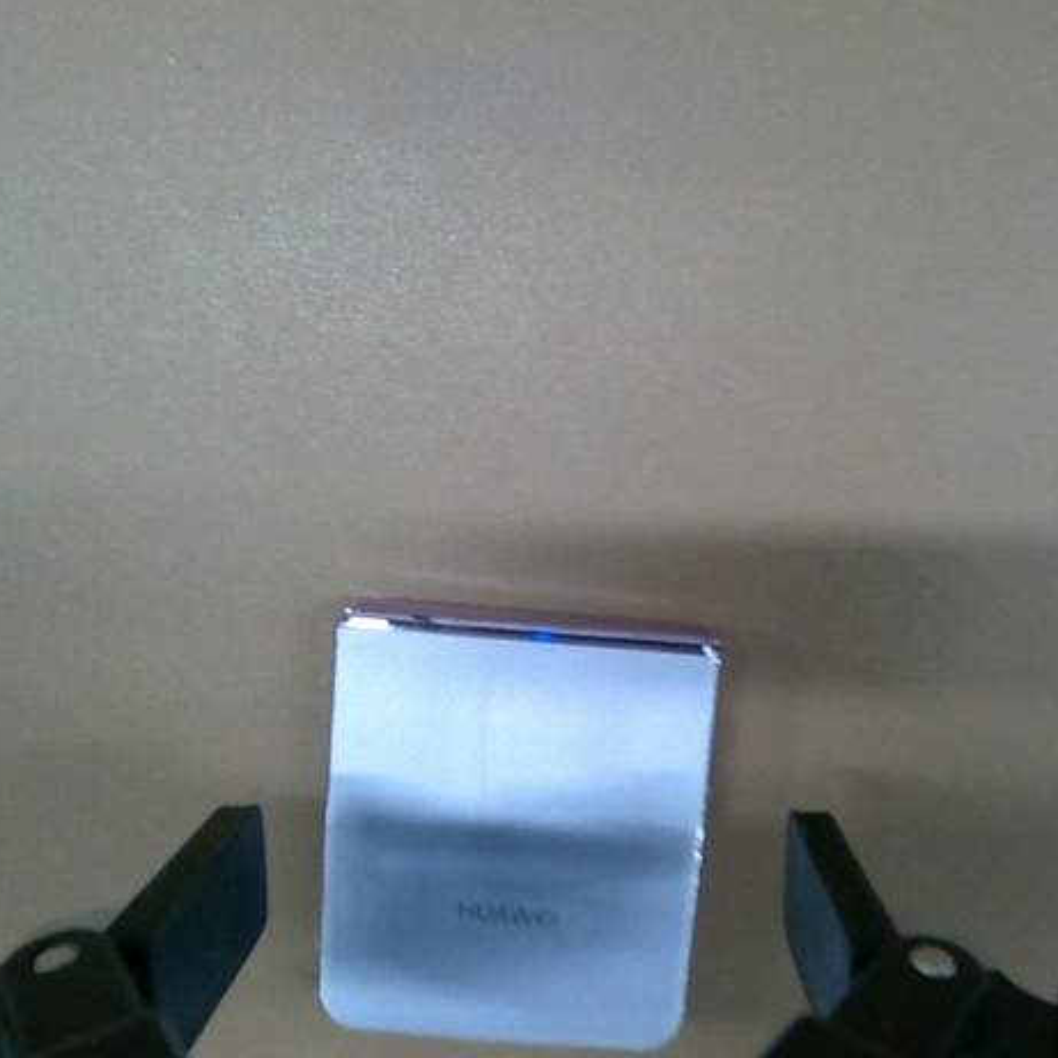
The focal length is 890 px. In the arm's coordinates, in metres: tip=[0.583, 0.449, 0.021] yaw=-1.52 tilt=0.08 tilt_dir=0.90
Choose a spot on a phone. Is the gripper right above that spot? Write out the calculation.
Phone: at (522, 829)
Spot straight below the gripper: (541, 809)
Error right in the picture: about -0.003 m
Error up in the picture: about -0.004 m
Picture right, in the arm's axes = (cos(yaw), sin(yaw)) = (cos(-1.52), sin(-1.52)) = (0.051, -0.999)
Picture up, in the arm's axes = (-sin(yaw), cos(yaw)) = (0.999, 0.051)
Move = error right * picture right + error up * picture up = -0.003 * (0.051, -0.999) + (-0.004) * (0.999, 0.051) = (-0.004, 0.003) m
Target = tip + move = (0.583, 0.449) + (-0.004, 0.003) = (0.579, 0.452) m
Distance to move = sqrt((-0.004)^2 + 0.003^2) = 0.005 m
Lined up (within 0.02 m)? 0.005 < 0.02, so yes
